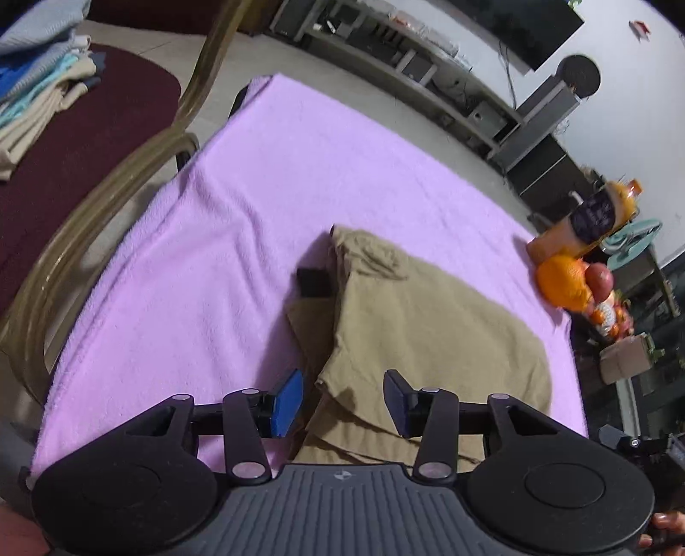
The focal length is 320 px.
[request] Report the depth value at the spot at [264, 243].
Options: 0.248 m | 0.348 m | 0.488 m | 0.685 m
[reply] 0.248 m
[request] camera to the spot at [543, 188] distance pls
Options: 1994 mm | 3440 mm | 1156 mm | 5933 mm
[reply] 1994 mm
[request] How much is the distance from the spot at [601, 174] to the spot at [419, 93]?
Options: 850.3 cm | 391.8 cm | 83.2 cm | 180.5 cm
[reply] 180.5 cm
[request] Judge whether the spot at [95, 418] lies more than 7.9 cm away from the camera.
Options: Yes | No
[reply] Yes
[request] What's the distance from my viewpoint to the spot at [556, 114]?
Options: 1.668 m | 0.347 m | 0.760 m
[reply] 1.668 m
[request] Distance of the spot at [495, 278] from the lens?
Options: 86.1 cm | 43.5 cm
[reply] 43.5 cm
